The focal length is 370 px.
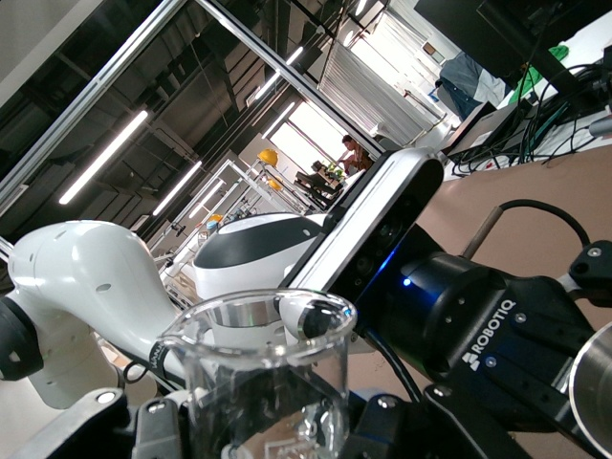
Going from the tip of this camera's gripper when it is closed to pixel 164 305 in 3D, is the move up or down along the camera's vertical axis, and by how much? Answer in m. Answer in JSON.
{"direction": "down", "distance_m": 0.025}

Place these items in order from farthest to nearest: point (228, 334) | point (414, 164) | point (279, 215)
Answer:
point (279, 215), point (414, 164), point (228, 334)

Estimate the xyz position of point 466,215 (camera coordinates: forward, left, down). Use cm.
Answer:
(92.1, -39.5, -3.8)

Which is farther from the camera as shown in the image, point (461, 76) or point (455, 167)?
point (461, 76)

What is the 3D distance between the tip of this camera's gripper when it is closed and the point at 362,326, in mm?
65

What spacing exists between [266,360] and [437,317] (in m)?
0.12

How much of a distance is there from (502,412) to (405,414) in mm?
89

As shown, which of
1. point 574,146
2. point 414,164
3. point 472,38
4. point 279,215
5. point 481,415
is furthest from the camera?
point 472,38

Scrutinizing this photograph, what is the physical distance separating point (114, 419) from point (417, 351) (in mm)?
148

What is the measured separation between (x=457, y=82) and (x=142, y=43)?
201.6cm

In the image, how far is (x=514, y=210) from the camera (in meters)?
0.75

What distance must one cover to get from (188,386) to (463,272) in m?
0.15

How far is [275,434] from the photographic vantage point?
9.3 centimetres

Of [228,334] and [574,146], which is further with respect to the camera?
[574,146]

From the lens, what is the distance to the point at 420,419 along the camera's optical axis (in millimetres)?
103

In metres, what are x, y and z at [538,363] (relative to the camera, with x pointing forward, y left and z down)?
(0.161, -0.101, 0.058)

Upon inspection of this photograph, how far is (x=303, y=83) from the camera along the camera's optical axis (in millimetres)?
1343

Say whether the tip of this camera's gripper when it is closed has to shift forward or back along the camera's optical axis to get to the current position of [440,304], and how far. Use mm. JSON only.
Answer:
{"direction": "forward", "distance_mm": 22}

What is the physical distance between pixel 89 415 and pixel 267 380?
0.155 ft

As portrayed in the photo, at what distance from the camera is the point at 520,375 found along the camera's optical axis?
16.3 cm

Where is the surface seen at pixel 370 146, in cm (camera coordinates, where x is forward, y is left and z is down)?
(137.5, -23.2, -31.3)

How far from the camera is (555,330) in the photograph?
0.16 m

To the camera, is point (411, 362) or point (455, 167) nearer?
point (411, 362)

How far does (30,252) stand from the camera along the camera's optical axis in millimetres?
422

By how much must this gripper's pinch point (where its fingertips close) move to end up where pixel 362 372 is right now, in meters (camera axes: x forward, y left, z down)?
(0.624, -0.128, 0.243)

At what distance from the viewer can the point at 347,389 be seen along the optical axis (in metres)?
0.11

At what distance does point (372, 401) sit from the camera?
0.364 ft
